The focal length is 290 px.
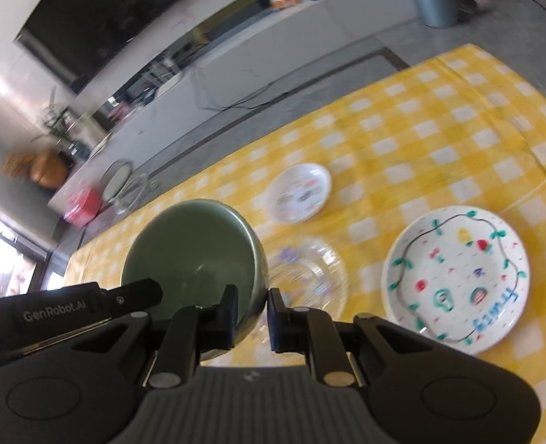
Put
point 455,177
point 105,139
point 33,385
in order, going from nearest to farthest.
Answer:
point 33,385 → point 455,177 → point 105,139

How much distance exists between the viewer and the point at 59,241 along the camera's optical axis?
227.8 centimetres

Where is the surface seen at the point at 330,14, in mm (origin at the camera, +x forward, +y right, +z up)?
(1228, 309, 1054)

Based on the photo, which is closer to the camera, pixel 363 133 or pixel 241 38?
pixel 363 133

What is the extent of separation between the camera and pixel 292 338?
9.1cm

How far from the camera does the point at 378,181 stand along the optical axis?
343 millimetres

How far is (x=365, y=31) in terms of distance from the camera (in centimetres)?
129.5

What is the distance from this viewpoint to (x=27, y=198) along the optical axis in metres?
2.01

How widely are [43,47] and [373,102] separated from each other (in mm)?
2028

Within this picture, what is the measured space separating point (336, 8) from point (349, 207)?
1385mm

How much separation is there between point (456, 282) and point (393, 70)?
114.1 cm

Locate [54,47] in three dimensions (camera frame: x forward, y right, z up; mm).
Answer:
(1250, -1350, 1120)

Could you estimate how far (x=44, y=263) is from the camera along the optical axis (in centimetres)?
220.4

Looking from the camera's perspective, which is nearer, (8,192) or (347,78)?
(347,78)

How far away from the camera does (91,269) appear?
2.076ft

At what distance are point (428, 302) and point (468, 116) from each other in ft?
0.84

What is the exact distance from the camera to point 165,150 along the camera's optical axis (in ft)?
5.94
